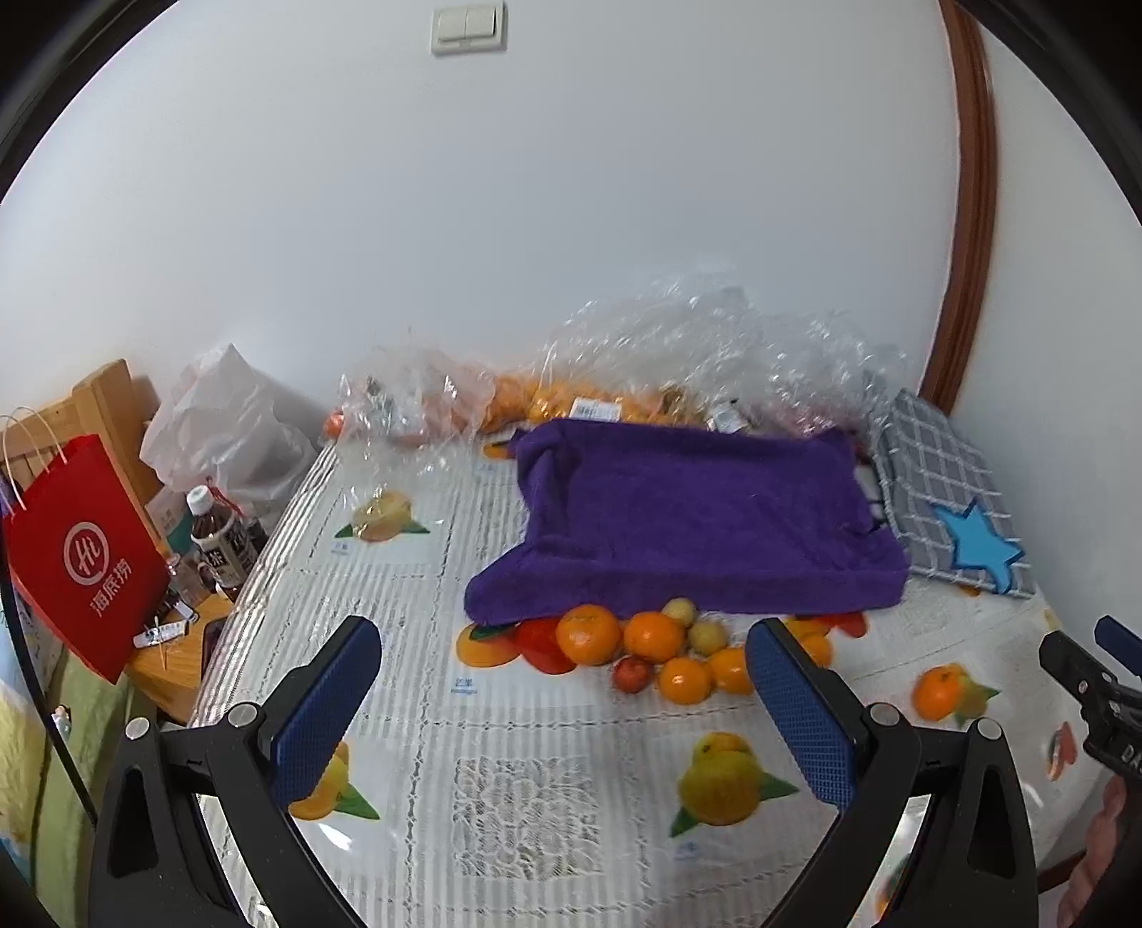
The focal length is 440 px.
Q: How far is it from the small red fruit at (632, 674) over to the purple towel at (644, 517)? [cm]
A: ~16.7 cm
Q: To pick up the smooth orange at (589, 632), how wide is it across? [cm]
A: ~4.3 cm
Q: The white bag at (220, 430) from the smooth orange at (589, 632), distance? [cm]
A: ~48.8 cm
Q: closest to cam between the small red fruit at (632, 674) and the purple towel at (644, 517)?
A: The small red fruit
